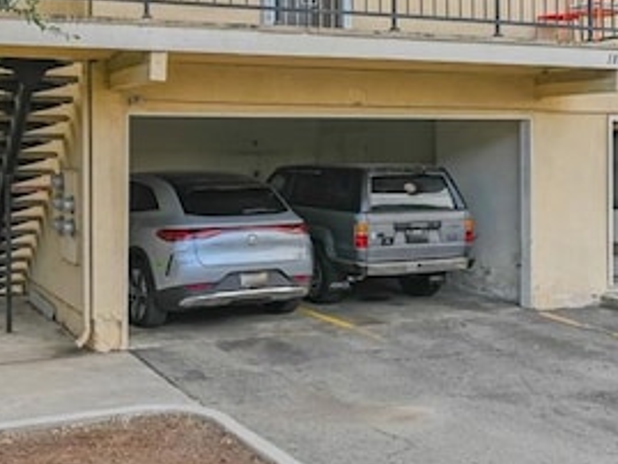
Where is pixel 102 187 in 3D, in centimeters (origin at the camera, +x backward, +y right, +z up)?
(-847, -204, 44)

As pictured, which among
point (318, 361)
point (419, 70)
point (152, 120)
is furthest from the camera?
point (152, 120)

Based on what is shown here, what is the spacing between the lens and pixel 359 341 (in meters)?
9.26

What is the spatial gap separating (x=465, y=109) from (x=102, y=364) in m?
5.24

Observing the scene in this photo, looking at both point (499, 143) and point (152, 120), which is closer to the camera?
point (499, 143)

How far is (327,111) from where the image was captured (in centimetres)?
968

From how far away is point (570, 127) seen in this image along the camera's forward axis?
11338 millimetres

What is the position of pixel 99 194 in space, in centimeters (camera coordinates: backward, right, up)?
(-846, -206, 37)

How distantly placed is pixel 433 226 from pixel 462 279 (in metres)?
1.90

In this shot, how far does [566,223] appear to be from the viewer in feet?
37.4

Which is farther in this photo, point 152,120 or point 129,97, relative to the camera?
point 152,120

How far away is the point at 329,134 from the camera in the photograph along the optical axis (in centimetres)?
1555

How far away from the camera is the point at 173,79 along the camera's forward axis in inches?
344

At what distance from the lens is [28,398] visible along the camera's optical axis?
6798mm

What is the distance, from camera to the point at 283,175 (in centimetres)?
1258

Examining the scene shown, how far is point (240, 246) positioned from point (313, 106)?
1729 mm

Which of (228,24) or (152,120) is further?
(152,120)

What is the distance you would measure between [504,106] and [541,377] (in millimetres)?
3913

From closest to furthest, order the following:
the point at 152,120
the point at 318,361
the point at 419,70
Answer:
the point at 318,361
the point at 419,70
the point at 152,120

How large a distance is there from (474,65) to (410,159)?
4538 millimetres

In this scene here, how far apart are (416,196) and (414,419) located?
449 cm

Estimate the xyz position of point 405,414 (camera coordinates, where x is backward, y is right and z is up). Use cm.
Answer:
(-682, 70, -135)

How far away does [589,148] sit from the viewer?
11.5m
